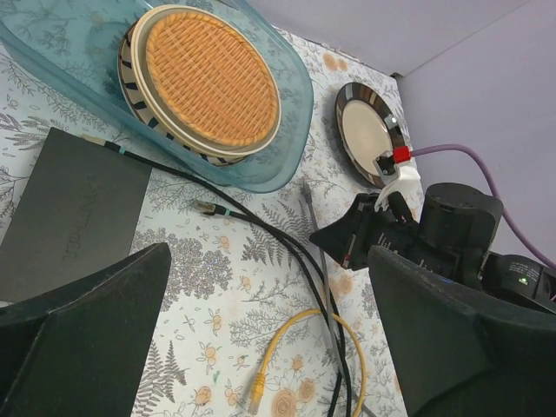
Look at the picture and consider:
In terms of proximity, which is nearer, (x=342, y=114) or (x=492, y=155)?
(x=342, y=114)

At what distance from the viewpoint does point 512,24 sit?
695 millimetres

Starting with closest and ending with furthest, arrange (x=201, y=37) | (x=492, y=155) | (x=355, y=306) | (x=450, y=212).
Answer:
1. (x=450, y=212)
2. (x=201, y=37)
3. (x=355, y=306)
4. (x=492, y=155)

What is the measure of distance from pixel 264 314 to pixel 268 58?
1.153 ft

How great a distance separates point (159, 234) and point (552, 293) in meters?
0.401

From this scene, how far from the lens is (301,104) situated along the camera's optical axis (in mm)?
474

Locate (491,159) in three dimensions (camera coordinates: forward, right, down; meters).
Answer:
(0.718, 0.468, -0.111)

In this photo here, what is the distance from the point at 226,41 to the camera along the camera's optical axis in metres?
0.448

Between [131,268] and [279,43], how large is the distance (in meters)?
0.447

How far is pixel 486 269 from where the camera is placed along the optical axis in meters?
0.352

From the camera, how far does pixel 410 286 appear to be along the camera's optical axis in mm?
106

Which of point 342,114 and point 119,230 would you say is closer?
point 119,230

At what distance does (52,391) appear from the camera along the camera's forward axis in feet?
0.235

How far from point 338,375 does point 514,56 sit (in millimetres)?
715

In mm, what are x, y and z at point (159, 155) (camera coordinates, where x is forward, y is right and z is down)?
(403, -133, -67)

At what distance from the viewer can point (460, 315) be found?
78 millimetres

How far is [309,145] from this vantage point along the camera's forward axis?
1.896 ft

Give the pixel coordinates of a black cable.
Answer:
(175, 172)
